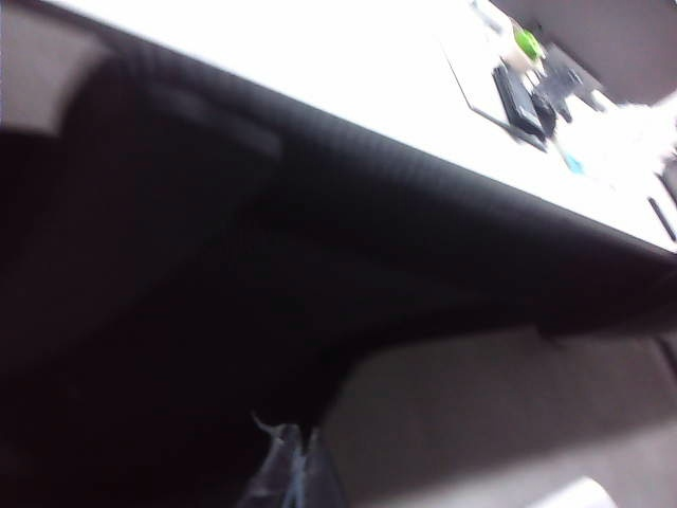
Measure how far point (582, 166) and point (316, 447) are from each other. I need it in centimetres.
133.8
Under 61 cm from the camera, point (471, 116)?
Nope.
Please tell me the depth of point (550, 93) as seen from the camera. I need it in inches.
50.0
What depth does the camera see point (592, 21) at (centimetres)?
158.3
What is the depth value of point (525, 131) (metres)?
1.038
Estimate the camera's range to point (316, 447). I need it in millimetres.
89
